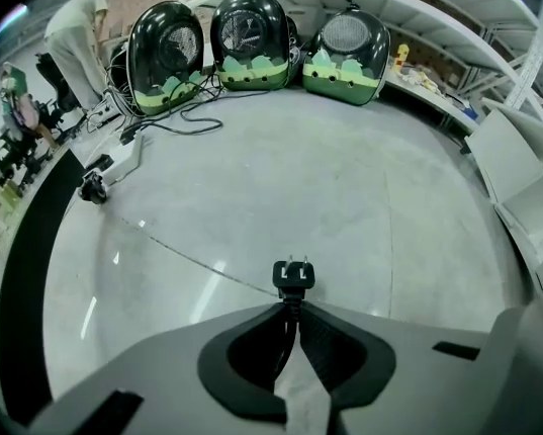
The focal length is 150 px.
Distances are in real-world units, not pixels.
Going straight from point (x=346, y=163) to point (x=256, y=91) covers 56.7 cm.
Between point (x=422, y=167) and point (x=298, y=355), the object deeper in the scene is point (x=422, y=167).
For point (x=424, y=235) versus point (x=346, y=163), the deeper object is point (x=346, y=163).
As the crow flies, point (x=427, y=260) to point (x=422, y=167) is 29.3 cm.
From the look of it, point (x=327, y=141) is 31.0 cm from the camera.
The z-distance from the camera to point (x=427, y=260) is 15.0 cm.
